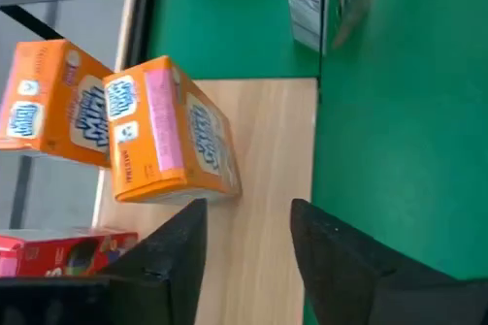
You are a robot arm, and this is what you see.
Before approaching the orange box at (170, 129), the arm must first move 0.035 metres left and 0.015 metres up.
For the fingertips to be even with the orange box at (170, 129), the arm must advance 0.053 metres.
